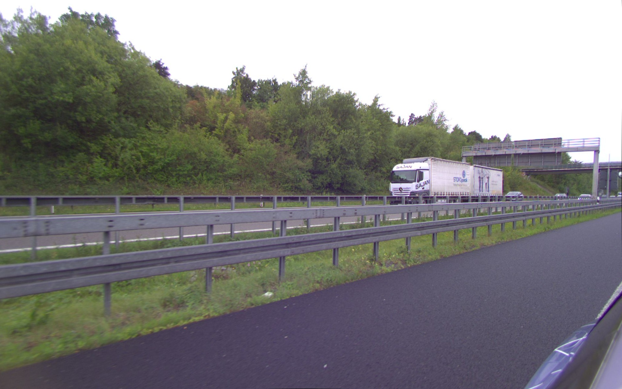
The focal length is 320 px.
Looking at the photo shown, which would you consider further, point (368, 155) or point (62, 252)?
point (368, 155)

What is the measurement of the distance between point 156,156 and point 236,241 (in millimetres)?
18109

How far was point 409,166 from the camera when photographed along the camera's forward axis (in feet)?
84.0

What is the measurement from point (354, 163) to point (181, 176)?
19221 millimetres

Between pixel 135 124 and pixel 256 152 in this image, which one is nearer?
pixel 135 124

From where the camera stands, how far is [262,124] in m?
37.7

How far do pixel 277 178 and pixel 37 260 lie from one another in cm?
2637

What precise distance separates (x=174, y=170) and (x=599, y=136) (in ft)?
159

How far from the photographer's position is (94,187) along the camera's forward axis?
21.5 metres

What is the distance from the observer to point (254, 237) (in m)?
8.74

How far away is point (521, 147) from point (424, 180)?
2938 cm

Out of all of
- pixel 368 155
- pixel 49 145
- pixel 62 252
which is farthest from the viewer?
pixel 368 155

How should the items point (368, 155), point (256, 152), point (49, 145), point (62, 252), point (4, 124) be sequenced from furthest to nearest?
1. point (368, 155)
2. point (256, 152)
3. point (49, 145)
4. point (4, 124)
5. point (62, 252)

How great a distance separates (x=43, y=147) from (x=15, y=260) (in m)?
21.4

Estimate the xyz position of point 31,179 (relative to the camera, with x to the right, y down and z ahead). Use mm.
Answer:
(-16996, -659, 19868)

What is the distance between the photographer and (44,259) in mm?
5826

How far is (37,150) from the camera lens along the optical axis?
22.3 metres

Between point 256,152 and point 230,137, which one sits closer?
point 256,152

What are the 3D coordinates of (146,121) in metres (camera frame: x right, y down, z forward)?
(-12.72, -5.30, 25.45)

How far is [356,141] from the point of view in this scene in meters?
36.5

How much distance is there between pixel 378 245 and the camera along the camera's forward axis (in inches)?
404

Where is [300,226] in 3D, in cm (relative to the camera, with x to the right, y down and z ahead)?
(-21, 113, 1071)

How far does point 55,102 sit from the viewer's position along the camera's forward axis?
2060cm
